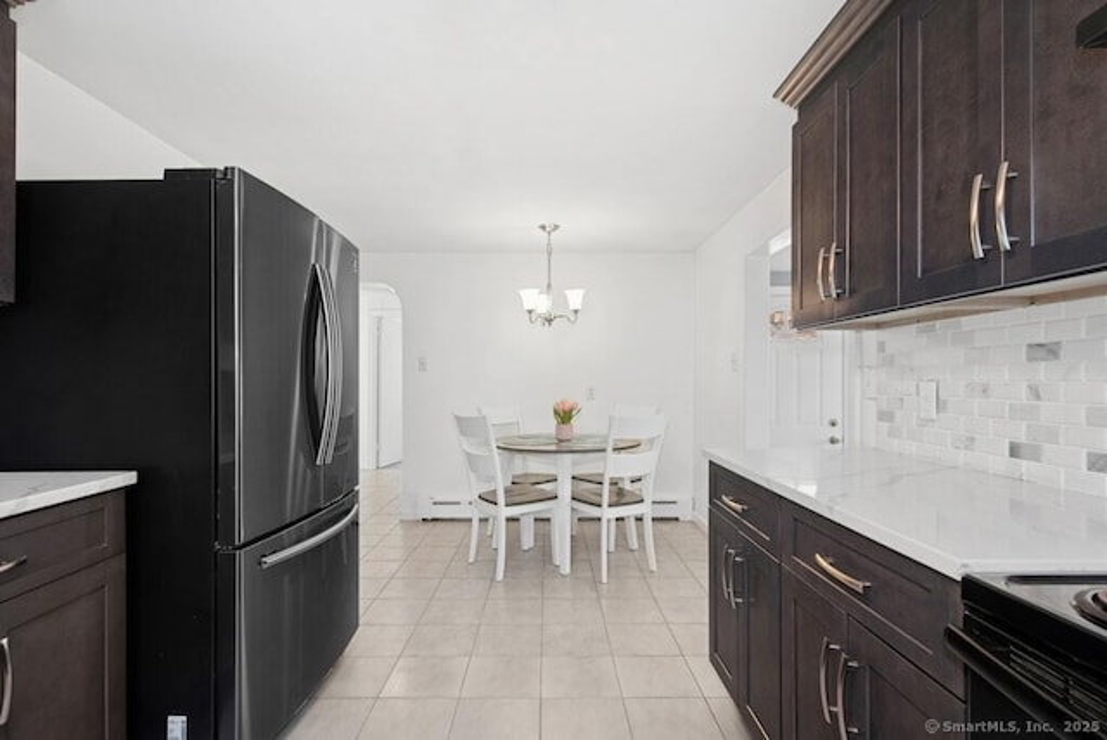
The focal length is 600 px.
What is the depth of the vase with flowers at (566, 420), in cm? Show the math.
Endpoints: (566, 399), (566, 441)
Physical size ~ 30.8 cm
Size in the image = 441 - 399 = 42 px
Depth = focal length * physical size / size in the image = 600 * 30.8 / 42 = 440.0 cm
